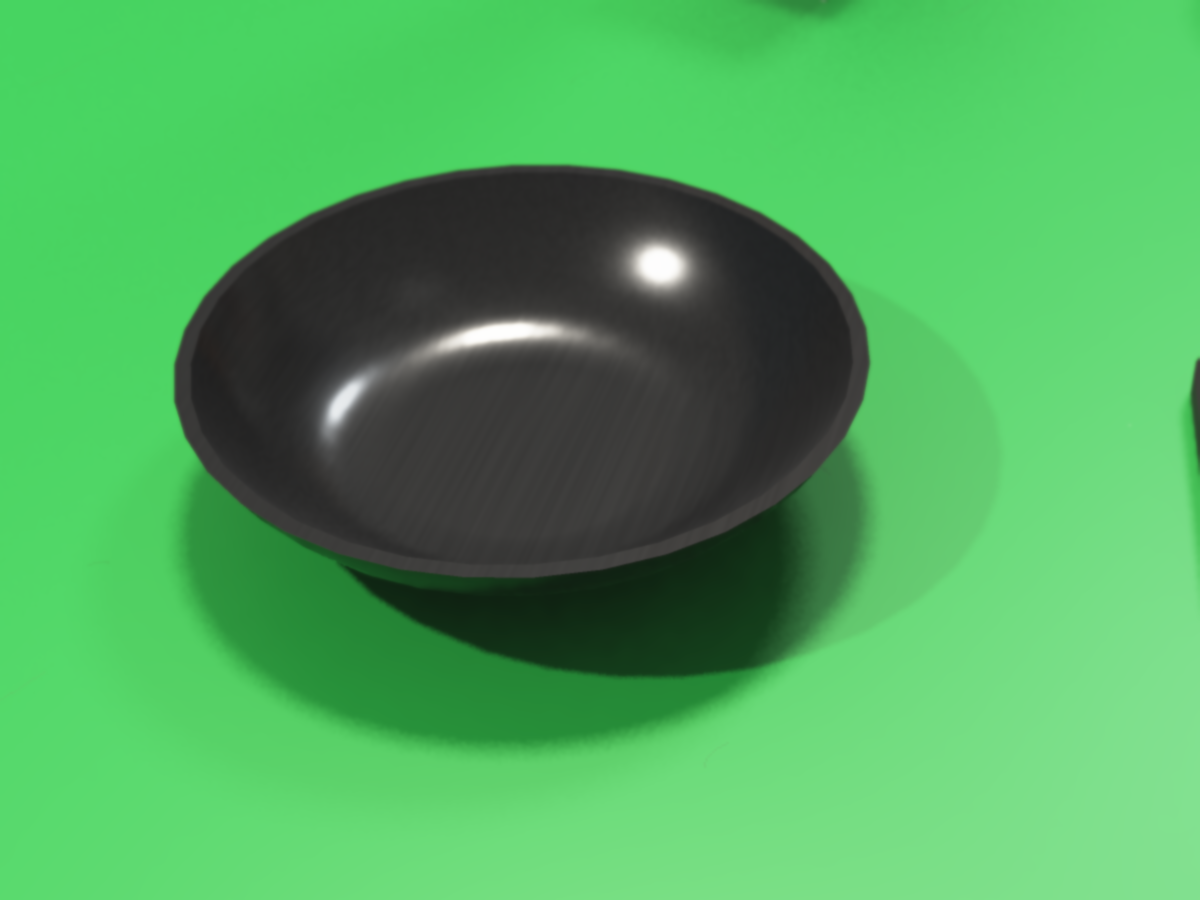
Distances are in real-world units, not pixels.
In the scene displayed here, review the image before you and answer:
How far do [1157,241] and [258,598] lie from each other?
0.200 metres

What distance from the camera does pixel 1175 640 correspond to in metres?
0.372

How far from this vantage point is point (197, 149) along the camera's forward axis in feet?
1.642

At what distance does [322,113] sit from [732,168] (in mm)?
95

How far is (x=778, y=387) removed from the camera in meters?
0.408

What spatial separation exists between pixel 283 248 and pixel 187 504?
0.053 meters

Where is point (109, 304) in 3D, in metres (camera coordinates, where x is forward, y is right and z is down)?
(0.455, -0.098, -0.029)

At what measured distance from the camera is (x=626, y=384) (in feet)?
1.388

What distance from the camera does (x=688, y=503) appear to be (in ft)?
1.296

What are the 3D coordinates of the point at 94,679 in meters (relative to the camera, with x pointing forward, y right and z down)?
(0.371, -0.082, 0.037)

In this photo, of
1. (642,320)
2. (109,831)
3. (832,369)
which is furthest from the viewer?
(642,320)

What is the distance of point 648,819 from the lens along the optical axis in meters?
0.344

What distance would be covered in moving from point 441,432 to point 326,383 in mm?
24

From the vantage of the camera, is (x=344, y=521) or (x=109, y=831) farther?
(x=344, y=521)

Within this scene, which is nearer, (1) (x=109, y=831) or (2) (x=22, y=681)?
(1) (x=109, y=831)

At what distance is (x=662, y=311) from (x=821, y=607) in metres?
0.078

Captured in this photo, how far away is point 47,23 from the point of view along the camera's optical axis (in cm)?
54.8

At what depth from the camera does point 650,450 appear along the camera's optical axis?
0.408 metres

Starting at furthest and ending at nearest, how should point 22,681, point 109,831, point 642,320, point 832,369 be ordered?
point 642,320 > point 832,369 > point 22,681 > point 109,831

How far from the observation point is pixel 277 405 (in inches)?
16.09

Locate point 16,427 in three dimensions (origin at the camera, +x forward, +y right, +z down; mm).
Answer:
(424, -109, -4)

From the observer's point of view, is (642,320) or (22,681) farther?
(642,320)

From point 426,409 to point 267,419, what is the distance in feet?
0.101
